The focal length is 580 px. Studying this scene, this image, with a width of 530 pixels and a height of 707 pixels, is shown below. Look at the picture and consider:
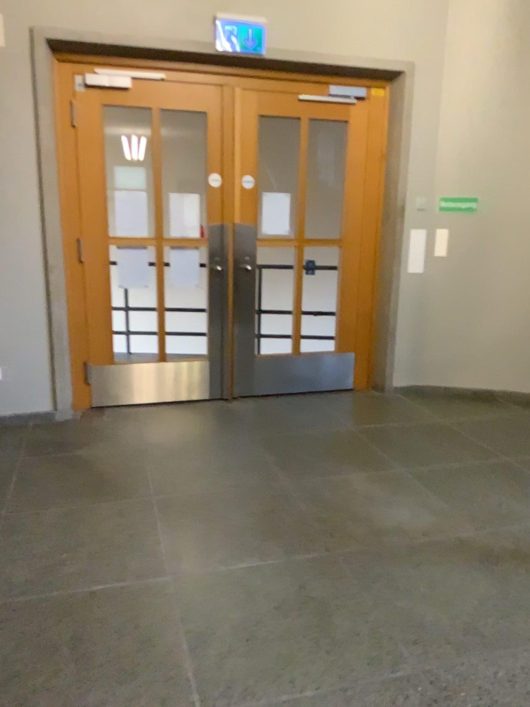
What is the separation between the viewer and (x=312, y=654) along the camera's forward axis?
188 cm

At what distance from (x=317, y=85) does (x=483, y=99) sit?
1.22 meters

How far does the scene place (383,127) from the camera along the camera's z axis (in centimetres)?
428

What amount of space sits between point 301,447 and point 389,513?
35.5 inches

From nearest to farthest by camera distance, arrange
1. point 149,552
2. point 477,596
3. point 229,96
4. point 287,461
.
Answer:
1. point 477,596
2. point 149,552
3. point 287,461
4. point 229,96

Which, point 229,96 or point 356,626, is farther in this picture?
point 229,96

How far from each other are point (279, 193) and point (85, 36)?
1.61m

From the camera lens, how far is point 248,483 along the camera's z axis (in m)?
3.09

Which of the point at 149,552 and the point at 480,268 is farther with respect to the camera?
the point at 480,268

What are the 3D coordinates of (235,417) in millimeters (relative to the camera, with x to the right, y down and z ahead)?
(-207, 504, 4125)

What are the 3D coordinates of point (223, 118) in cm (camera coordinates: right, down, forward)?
(-28, -158, 406)

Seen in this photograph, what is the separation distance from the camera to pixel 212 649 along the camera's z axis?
6.20ft

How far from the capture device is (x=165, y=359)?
4.34 meters

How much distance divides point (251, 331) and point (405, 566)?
7.89 ft

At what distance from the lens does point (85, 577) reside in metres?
2.26

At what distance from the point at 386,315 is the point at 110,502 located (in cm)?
259

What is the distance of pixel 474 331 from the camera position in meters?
4.59

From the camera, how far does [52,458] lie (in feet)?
11.0

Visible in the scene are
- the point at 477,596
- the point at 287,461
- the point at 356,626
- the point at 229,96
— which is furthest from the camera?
the point at 229,96

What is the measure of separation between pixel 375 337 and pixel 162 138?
218 cm

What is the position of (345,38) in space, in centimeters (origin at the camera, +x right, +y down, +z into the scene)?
(56, -212, 403)

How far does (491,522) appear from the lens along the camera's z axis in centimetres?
271
